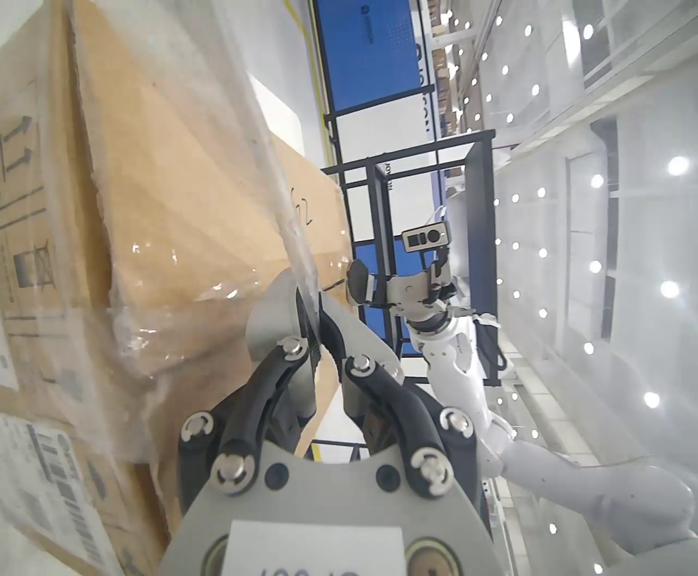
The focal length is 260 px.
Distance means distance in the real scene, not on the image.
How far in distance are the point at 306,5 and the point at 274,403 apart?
3885 millimetres

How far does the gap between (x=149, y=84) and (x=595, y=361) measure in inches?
221.47

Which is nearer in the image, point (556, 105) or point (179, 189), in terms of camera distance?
point (179, 189)

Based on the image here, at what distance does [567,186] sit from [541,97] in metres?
1.413

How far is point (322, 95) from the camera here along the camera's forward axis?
2753 mm

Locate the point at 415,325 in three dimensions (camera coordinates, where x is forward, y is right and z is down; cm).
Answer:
(38.2, 11.9, 4.8)

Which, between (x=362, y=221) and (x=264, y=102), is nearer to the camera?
(x=264, y=102)

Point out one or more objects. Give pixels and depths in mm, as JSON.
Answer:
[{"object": "box", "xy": [162, 191], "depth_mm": 93}]

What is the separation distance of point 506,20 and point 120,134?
612.7 cm

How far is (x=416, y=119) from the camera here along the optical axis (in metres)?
2.567

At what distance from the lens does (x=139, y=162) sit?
8.4cm

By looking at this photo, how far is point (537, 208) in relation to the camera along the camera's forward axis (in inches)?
176.56

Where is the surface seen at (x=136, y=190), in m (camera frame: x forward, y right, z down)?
(0.083, -0.065, -0.034)

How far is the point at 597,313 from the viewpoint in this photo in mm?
3695

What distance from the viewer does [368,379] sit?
8.1cm

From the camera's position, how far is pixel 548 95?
3577 mm

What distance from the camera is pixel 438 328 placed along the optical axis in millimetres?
380

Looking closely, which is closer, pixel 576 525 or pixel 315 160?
pixel 315 160
